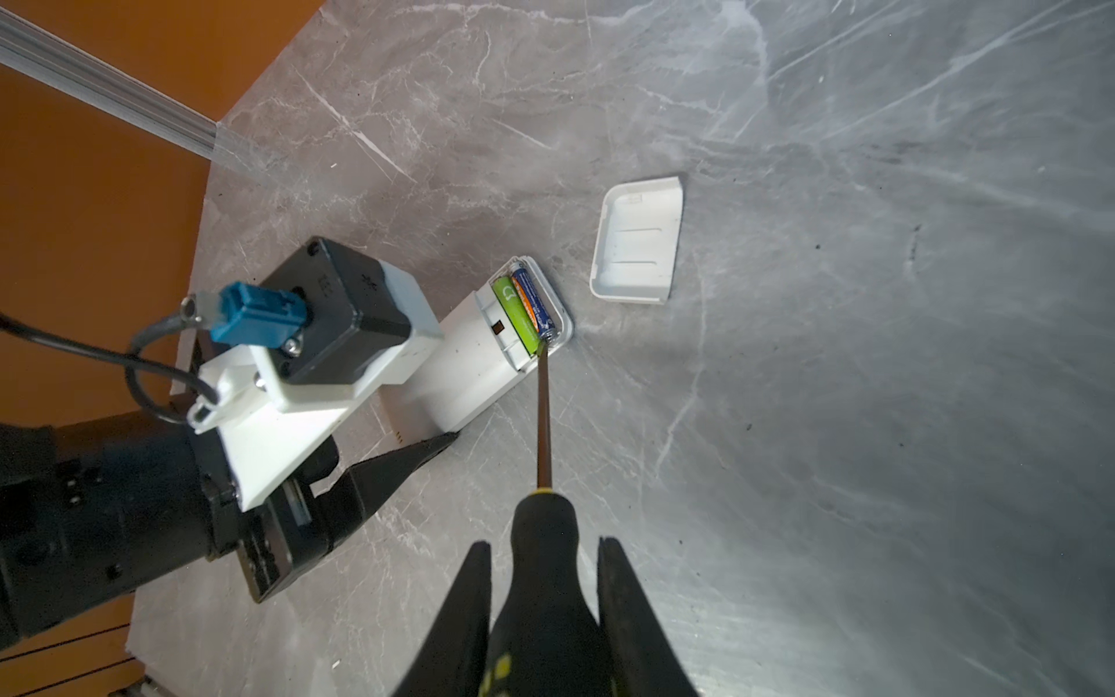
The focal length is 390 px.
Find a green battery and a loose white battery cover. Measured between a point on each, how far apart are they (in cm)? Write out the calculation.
Green battery: pixel (515, 311), depth ≈ 20.9 cm
Loose white battery cover: pixel (639, 241), depth ≈ 19.4 cm
Gap across the image ≈ 7.0 cm
Depth gap = 20.9 - 19.4 = 1.5 cm
Total distance = √(gap across the image² + depth gap²) = √(7.0² + 1.5²) = 7.2 cm
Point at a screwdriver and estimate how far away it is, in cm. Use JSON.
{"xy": [543, 416], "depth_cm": 14.6}
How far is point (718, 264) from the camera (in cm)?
17.4
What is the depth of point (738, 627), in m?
0.147
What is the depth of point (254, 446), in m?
0.135
